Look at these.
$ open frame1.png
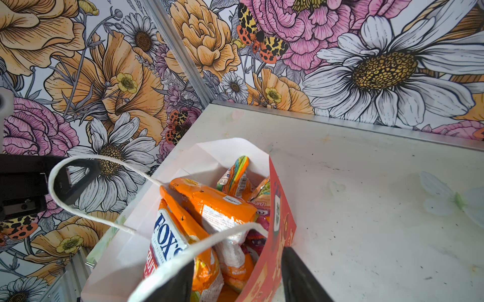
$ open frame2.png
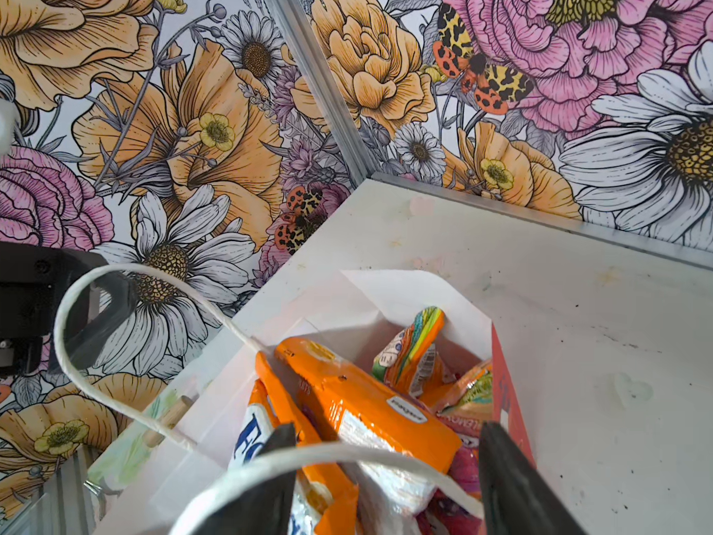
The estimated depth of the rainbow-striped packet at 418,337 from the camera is 23 centimeters.
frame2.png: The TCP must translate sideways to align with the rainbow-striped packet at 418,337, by 2 centimeters to the right.
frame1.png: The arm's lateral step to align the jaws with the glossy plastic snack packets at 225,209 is 1 centimeter to the left.
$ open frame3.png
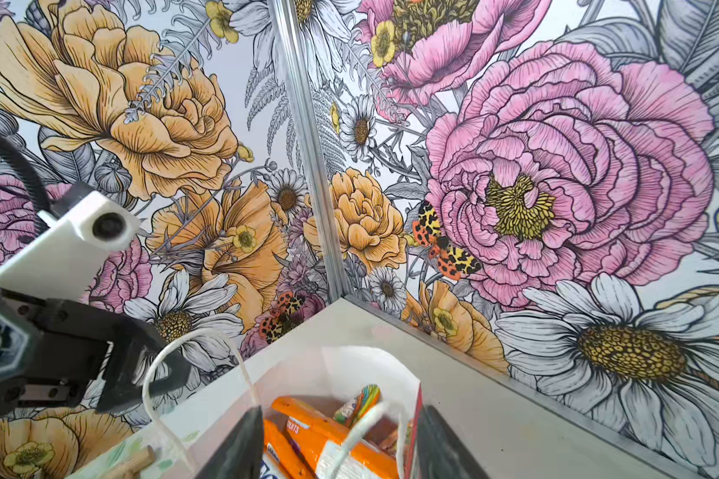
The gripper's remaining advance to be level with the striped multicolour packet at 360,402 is 13 centimeters.
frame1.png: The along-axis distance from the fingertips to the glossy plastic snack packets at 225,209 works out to 7 centimeters.
